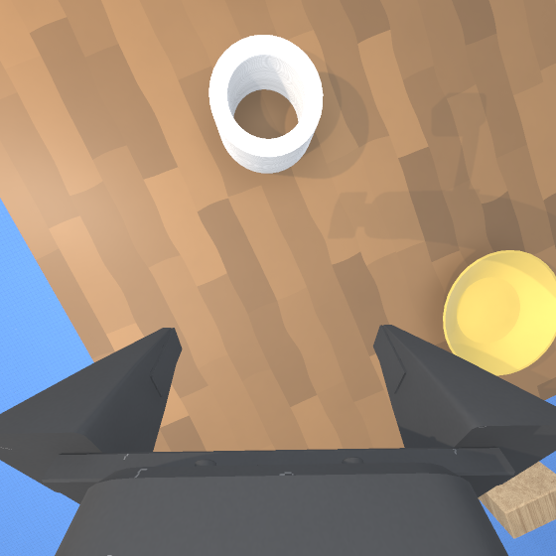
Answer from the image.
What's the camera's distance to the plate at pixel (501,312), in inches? Its depth is about 12.4 in.
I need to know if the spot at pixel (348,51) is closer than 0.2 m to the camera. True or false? false
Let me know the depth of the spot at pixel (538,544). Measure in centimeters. 115.2 cm.
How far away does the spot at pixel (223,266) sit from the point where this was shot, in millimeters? I'd say 287 mm.
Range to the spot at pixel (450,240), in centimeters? Somewhere near 30.3 cm.
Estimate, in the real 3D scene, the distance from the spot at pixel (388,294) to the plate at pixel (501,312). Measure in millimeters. ~157 mm
